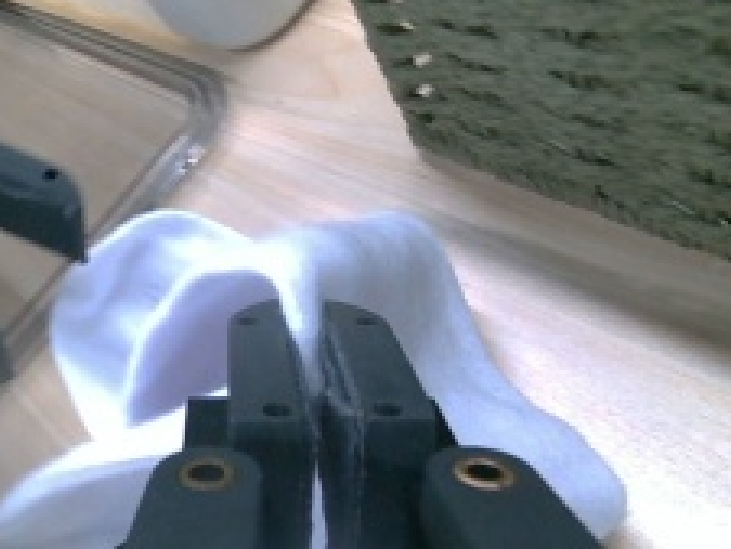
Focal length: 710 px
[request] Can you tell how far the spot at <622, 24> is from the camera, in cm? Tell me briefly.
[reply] The camera sees the spot at <622, 24> at a depth of 13.8 cm.
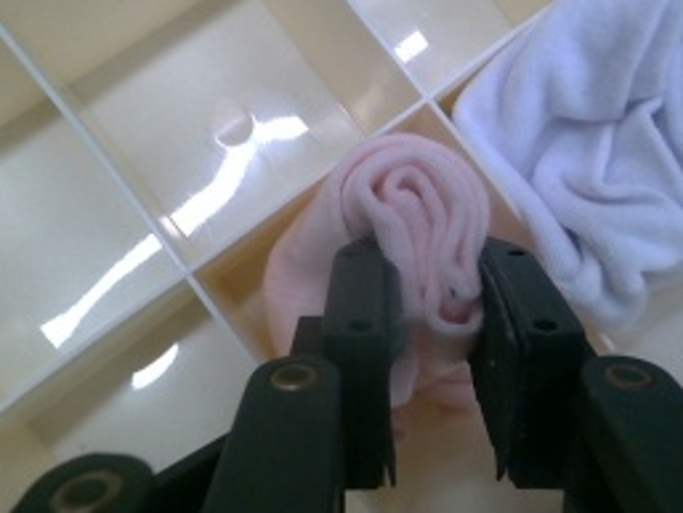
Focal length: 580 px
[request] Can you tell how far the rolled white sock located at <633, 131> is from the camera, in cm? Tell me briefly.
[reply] The camera sees the rolled white sock located at <633, 131> at a depth of 10.7 cm.
